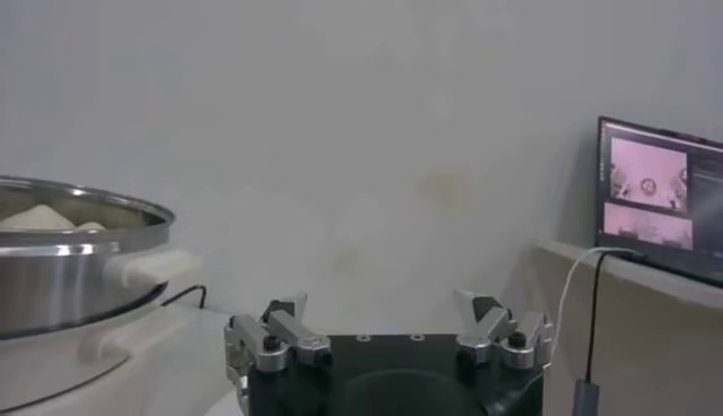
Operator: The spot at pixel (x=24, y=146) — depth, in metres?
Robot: about 0.667 metres
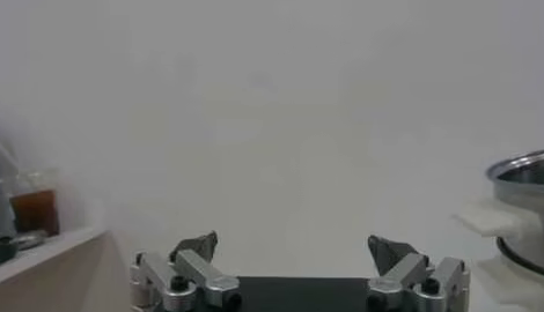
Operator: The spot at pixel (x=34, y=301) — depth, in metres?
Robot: about 0.762 metres
